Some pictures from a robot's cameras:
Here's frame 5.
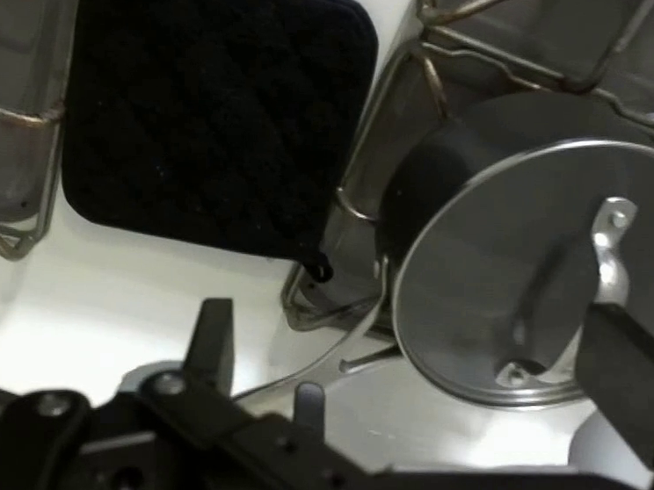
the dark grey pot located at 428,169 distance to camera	344mm
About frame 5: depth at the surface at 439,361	376mm
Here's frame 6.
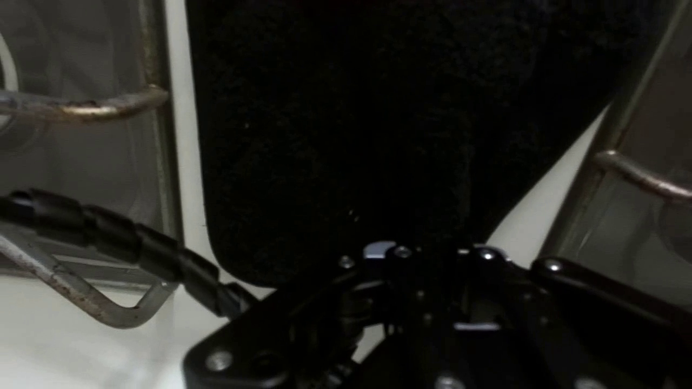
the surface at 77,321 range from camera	219mm
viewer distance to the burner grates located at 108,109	130mm
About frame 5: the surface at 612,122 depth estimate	328mm
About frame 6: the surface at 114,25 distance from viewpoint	156mm
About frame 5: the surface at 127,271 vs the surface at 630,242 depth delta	98mm
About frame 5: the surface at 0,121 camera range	399mm
